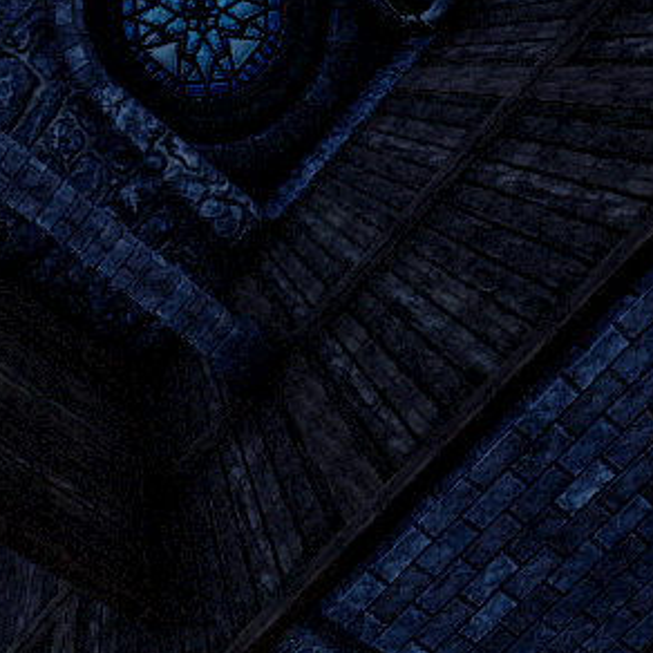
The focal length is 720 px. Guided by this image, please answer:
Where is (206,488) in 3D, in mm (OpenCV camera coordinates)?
(-1008, 1322, 5846)

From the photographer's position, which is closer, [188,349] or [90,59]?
[90,59]

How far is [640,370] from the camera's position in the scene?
416cm

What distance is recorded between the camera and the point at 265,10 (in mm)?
8861

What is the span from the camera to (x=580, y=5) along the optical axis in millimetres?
6241

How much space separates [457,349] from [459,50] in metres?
4.38

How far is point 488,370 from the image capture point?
427cm

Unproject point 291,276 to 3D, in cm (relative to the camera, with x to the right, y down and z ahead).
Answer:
(-39, -52, 727)

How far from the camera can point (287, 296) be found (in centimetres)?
703

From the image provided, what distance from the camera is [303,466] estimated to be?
5.04m

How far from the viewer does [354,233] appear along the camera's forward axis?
6.77 m

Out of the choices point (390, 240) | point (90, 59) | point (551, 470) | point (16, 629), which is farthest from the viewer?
point (90, 59)

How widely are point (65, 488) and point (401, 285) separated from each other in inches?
116

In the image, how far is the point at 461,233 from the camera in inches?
213

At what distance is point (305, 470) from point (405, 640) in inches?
47.1

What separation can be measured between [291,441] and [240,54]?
5.70 metres

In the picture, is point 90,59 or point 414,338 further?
point 90,59

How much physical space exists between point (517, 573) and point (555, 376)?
123 centimetres

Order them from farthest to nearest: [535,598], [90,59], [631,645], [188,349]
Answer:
[188,349], [90,59], [631,645], [535,598]

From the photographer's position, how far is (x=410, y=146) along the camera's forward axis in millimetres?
7068

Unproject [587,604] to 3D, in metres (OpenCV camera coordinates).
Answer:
(1.51, 1.65, 4.67)

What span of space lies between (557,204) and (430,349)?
1.21m

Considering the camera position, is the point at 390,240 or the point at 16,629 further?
the point at 16,629
